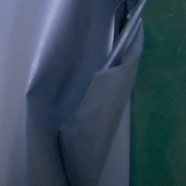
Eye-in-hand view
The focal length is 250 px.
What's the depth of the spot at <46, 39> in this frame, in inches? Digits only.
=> 2.9
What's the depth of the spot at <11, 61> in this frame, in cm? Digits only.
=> 8.0
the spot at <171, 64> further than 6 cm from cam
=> Yep.
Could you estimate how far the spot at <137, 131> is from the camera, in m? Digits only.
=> 0.142
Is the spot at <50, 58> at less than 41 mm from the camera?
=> Nope.
